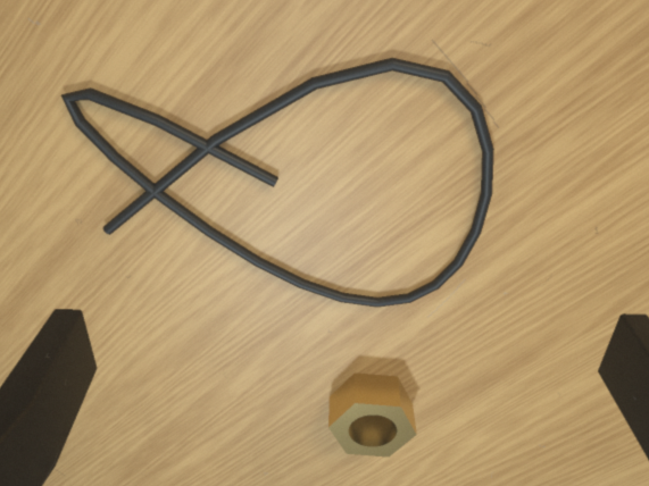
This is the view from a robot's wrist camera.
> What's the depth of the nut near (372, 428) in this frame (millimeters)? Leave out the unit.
304
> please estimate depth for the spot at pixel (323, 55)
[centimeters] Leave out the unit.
21.0
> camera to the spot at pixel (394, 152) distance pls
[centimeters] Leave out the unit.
22.9
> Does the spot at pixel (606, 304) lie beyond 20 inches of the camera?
no
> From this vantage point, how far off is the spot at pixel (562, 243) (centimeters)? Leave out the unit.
25.0
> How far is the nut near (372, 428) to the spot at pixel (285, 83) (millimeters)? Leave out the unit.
185
